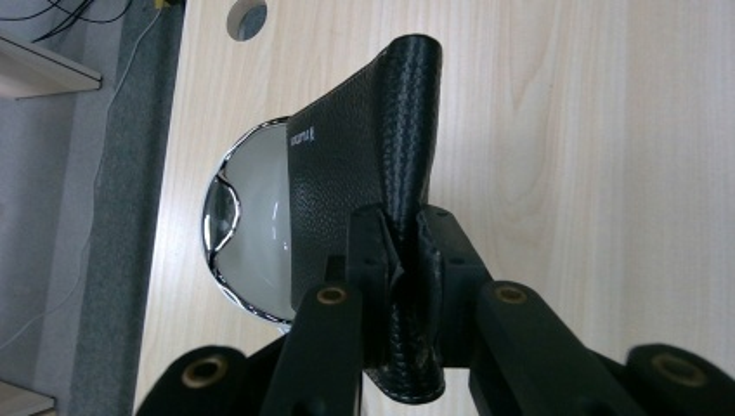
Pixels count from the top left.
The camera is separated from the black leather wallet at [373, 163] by 118 mm.
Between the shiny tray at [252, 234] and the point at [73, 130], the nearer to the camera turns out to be the shiny tray at [252, 234].
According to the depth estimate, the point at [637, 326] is 236 mm from the camera.
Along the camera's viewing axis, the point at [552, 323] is 63 mm out.
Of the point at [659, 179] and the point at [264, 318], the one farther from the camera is the point at [659, 179].
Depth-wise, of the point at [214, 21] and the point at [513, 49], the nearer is the point at [513, 49].
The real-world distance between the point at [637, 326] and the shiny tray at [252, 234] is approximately 246 mm.
